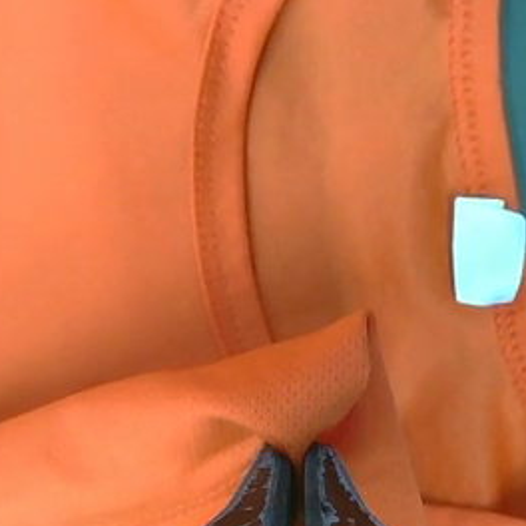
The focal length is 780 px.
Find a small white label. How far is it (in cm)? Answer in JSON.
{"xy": [491, 234], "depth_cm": 19.6}
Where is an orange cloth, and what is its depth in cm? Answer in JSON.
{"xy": [74, 164], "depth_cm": 21.7}
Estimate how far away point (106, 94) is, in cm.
21.2
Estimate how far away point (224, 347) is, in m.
0.216
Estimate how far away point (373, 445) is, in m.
0.164
